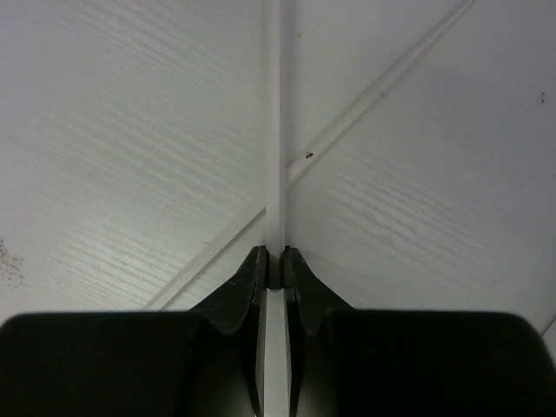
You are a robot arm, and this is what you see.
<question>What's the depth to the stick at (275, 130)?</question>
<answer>13.9 cm.</answer>
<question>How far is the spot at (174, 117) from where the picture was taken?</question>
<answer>14.0 cm.</answer>
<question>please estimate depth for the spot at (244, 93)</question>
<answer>13.6 cm.</answer>
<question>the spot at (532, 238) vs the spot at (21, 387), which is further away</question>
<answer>The spot at (532, 238).</answer>
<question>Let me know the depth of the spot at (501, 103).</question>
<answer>13.3 cm.</answer>
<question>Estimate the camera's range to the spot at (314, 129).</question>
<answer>13.8 cm.</answer>
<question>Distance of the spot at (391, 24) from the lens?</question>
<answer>12.9 cm.</answer>
